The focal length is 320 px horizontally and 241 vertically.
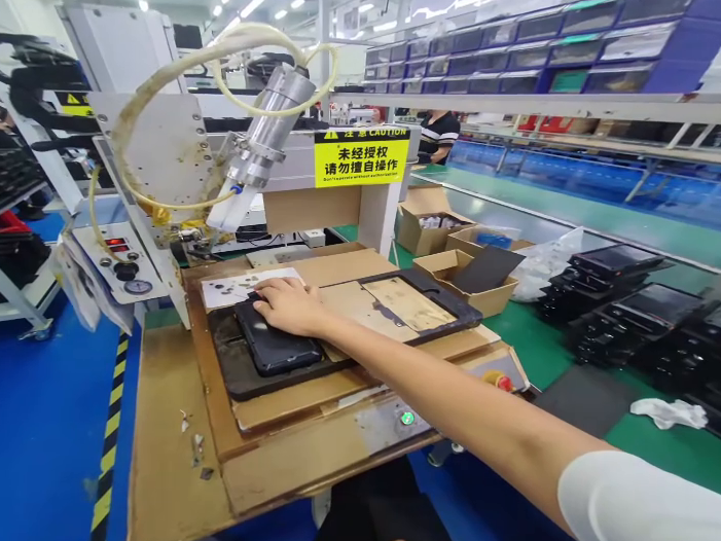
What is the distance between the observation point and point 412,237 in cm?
103.4

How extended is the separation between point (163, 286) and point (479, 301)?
0.639 meters

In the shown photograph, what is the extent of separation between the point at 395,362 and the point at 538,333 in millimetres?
548

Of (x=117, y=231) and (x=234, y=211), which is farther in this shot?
(x=117, y=231)

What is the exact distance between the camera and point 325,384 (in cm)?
41.0

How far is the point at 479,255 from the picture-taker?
804 millimetres

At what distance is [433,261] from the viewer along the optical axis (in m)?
0.799

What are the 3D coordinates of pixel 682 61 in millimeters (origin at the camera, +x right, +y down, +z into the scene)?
(654, -565, 716)

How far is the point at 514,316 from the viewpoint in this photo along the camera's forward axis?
2.724ft

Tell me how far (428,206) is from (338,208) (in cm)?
41.0

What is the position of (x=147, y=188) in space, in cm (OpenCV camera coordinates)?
(-27.6, -14.0, 39.5)

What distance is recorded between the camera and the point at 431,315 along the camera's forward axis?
540 millimetres

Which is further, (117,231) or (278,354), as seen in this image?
(117,231)

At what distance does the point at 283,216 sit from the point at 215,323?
0.401 m

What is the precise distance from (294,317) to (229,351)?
112 mm

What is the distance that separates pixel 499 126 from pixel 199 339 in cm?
910.8

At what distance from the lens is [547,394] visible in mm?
598

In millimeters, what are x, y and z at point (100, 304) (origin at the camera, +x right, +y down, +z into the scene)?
(-476, 83, 549)

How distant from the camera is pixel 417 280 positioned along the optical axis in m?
0.615

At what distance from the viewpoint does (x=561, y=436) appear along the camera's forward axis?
0.263m
